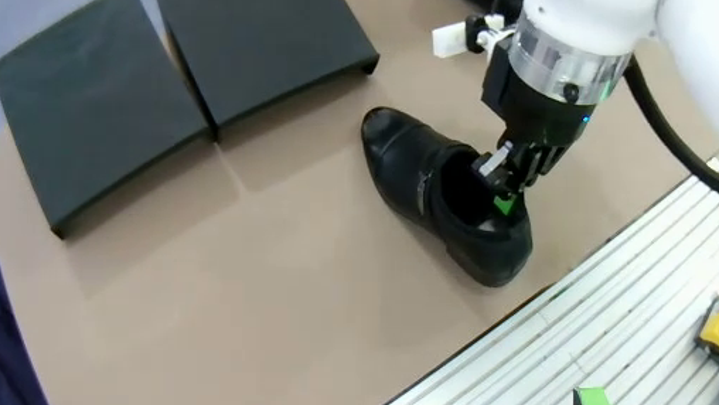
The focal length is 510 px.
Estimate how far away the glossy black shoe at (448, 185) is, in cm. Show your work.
Actual span ≈ 9.7 cm
Edges: (417, 222), (477, 152)
Span in the image = √((477 - 417)² + (222 - 152)²) = 92 px
Distance from the camera = focal length × actual span / span in the image = 510 × 9.7 / 92 = 53.8 cm
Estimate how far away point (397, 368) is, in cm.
53.3
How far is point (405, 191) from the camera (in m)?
0.537
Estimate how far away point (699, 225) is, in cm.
84.2
